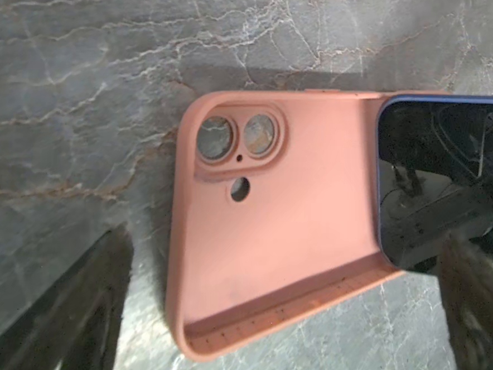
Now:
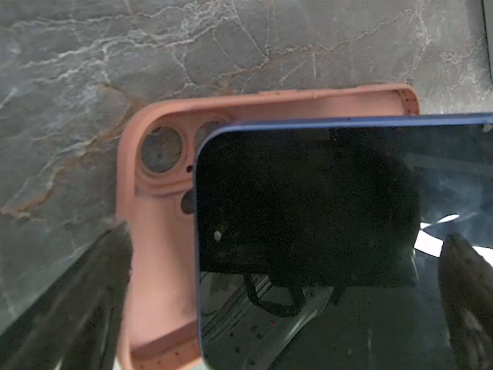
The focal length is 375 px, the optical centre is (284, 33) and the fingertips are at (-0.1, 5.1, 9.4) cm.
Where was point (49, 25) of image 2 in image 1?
[132, 26]
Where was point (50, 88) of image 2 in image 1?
[133, 83]
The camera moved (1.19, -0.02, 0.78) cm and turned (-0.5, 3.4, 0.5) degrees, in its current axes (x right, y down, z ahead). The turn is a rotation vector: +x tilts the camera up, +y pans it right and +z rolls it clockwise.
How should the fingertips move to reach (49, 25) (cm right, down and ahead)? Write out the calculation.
Match in image 1: (132, 26)
Lens distortion: small
Corrected for the turn = (132, 26) rotated by (0.5, -3.4, -0.5) degrees = (105, 24)
Parallax in x = 105 - 49 = 56 px
Pixels from centre = 105 - 284 = -179 px
Depth = (focal length * move right - pixels from centre * move ahead) / parallax = (375 * 1.19 - (-179) * 0.78) / 56 = (446.25 - (-139.62)) / 56 = 585.87 / 56 = 10.5 cm
Right of the camera = (x - centre x) * depth / focal length = (49 - 284) * 10.5 / 375 = -6.6 cm
Down from the camera = (y - centre y) * depth / focal length = (25 - 33) * 10.5 / 375 = -0.2 cm
Offset = (right, down, depth) - fingertips = (-6.6, -0.2, 10.5) - (-0.1, 5.1, 9.4) = (-6.5, -5.3, 1.1) cm
Is that point where the fingertips would close? no
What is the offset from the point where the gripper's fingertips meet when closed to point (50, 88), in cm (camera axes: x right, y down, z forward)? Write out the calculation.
Match in image 1: (133, 83)
Lens distortion: small
Corrected for the turn = (133, 83) rotated by (0.5, -3.4, -0.5) degrees = (107, 82)
Parallax in x = 107 - 50 = 57 px
Pixels from centre = 107 - 284 = -177 px
Depth = (focal length * move right - pixels from centre * move ahead) / parallax = (375 * 1.19 - (-177) * 0.78) / 57 = (446.25 - (-138.06)) / 57 = 584.31 / 57 = 10.3 cm
Right of the camera = (x - centre x) * depth / focal length = (50 - 284) * 10.3 / 375 = -6.4 cm
Down from the camera = (y - centre y) * depth / focal length = (88 - 33) * 10.3 / 375 = 1.5 cm
Offset = (right, down, depth) - fingertips = (-6.4, 1.5, 10.3) - (-0.1, 5.1, 9.4) = (-6.3, -3.6, 0.9) cm
Is that point where the fingertips would close? no
